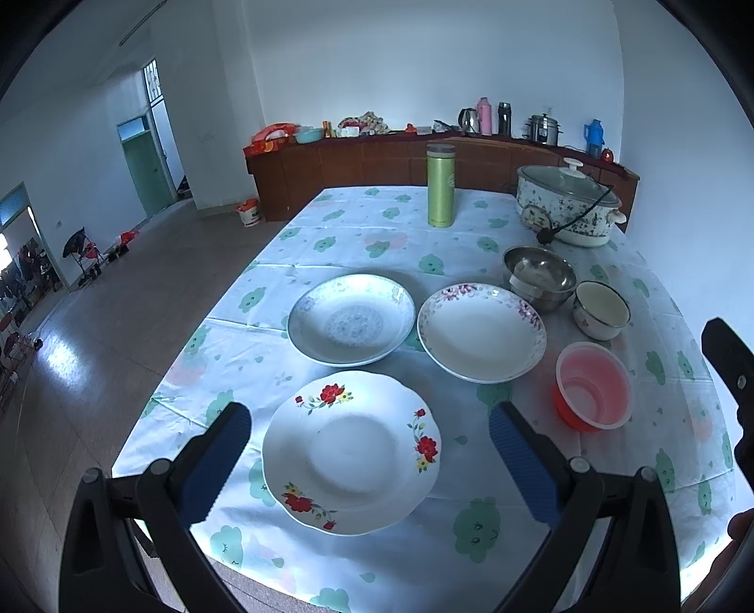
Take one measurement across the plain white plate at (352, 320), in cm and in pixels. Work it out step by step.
Actual size ≈ 17.4 cm
Opposite edges: (293, 344), (411, 297)
Apparent size = √((411 − 293)² + (344 − 297)²) = 127 px
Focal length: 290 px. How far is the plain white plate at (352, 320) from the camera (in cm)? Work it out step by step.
Distance from the camera = focal length × actual size / apparent size = 290 × 17.4 / 127 = 39.7 cm
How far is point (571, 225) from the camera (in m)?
0.486
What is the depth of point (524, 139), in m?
1.809
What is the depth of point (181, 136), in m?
2.624
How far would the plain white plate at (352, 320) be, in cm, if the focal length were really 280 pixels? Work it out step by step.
Distance from the camera = focal length × actual size / apparent size = 280 × 17.4 / 127 = 38.4 cm
